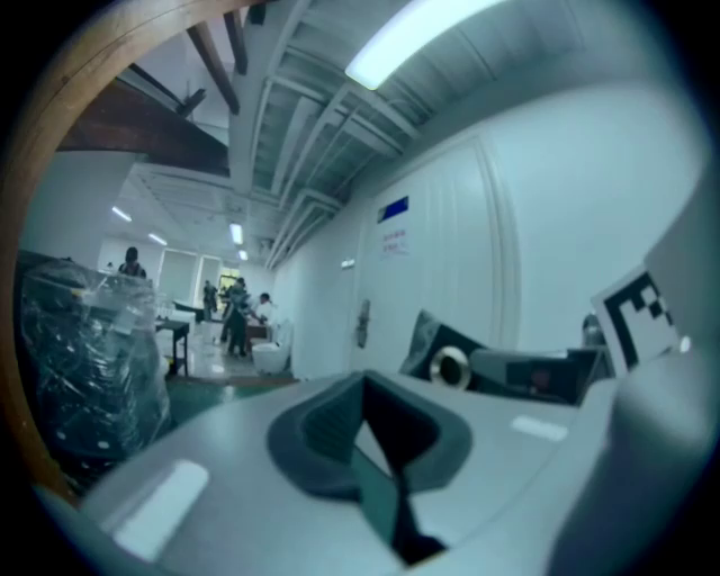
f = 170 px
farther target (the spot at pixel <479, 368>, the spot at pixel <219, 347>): the spot at pixel <219, 347>
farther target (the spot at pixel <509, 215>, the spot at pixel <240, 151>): the spot at pixel <240, 151>
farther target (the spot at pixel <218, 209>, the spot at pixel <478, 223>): the spot at pixel <218, 209>
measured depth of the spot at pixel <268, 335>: 140.1 inches
